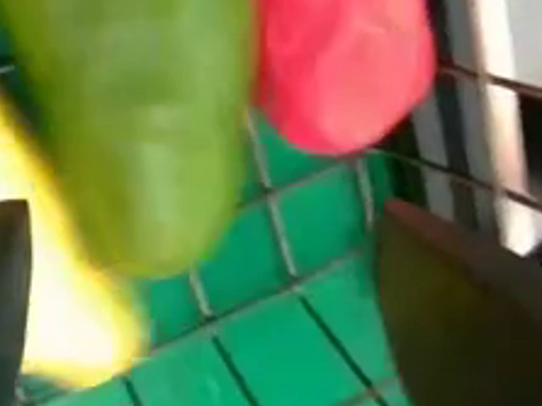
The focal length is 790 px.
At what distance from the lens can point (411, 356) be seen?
10.3cm

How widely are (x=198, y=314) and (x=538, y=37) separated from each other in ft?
0.392

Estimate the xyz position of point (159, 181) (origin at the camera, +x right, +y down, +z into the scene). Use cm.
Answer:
(-2.1, -0.4, 14.7)

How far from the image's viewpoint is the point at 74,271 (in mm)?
160

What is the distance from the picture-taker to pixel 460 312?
0.298 feet

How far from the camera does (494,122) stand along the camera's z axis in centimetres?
20.0

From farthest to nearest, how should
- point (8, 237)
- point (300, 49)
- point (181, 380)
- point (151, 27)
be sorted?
1. point (181, 380)
2. point (300, 49)
3. point (151, 27)
4. point (8, 237)

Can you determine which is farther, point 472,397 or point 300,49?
point 300,49

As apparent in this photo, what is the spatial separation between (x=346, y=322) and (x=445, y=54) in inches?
3.34

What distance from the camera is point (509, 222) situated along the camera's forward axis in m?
0.206

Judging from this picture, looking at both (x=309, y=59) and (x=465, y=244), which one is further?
(x=309, y=59)

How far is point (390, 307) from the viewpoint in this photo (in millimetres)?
108

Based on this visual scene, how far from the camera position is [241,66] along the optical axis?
0.147m

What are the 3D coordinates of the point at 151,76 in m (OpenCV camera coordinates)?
(-0.021, -0.022, 0.136)

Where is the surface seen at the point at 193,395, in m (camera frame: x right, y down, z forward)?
(-0.022, 0.052, 0.224)

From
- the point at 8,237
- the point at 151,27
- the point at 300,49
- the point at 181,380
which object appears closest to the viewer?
the point at 8,237

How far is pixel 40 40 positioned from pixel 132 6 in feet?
0.056

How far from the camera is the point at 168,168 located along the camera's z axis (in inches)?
5.77

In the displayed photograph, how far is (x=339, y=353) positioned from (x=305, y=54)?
0.374 ft

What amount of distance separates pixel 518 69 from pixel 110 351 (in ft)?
0.439

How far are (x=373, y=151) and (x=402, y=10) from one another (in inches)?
2.49

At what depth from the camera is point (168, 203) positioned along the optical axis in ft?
0.494

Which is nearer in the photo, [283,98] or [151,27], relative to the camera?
[151,27]
